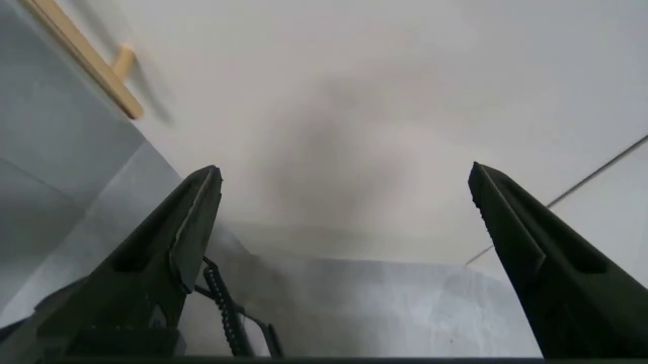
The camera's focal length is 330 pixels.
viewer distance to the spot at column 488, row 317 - 0.639 m.
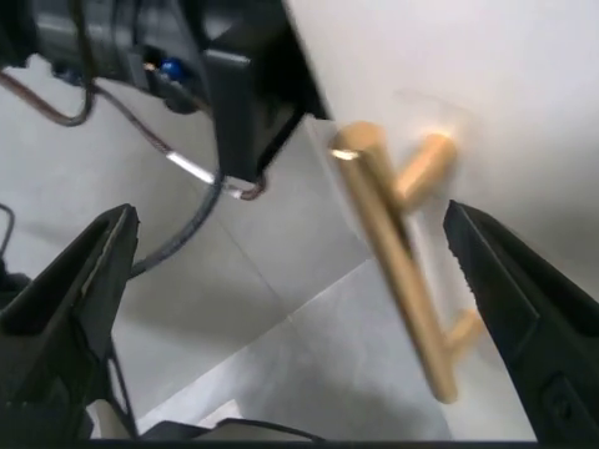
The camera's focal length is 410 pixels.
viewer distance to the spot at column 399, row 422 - 0.722 m.
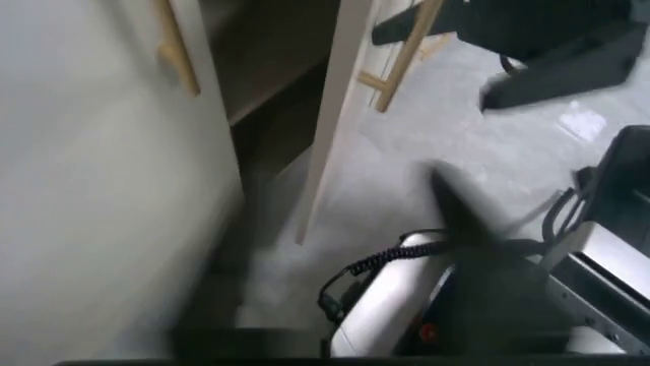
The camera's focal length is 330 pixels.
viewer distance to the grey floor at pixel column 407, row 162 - 0.924 m.
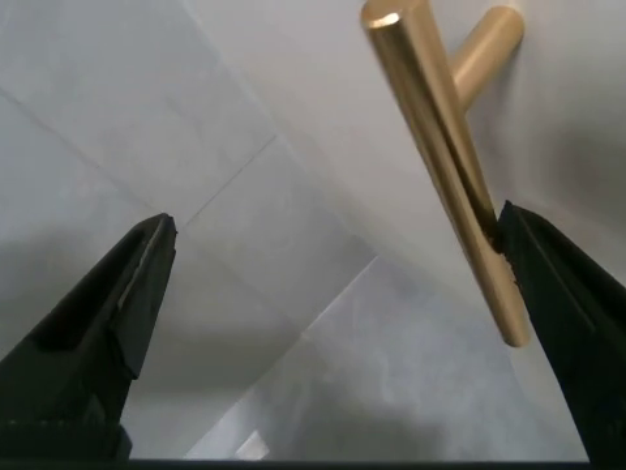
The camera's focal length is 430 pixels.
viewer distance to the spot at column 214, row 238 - 0.672 m.
